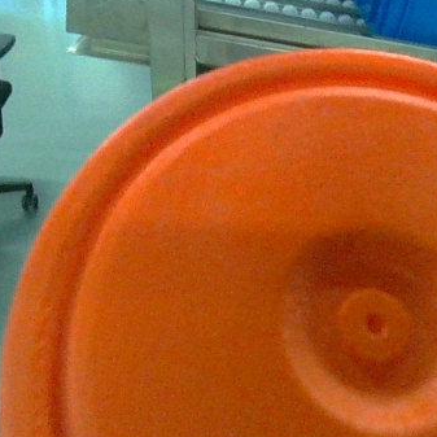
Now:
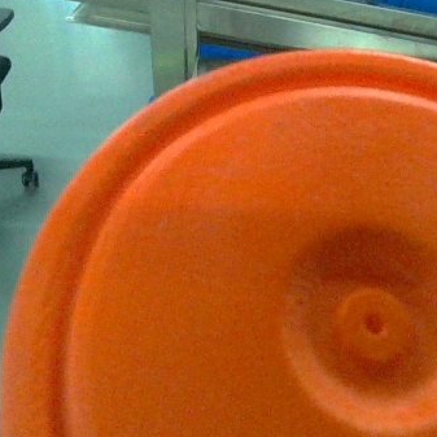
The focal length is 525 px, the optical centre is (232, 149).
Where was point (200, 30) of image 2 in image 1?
[198, 62]
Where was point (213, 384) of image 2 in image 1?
moved
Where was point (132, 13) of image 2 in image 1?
[133, 45]
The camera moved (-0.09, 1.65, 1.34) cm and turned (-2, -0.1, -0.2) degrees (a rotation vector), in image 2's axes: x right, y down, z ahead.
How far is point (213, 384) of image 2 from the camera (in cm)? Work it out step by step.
Same point in image 1: it moved, so can't triangulate
Depth ≈ 7.0 cm
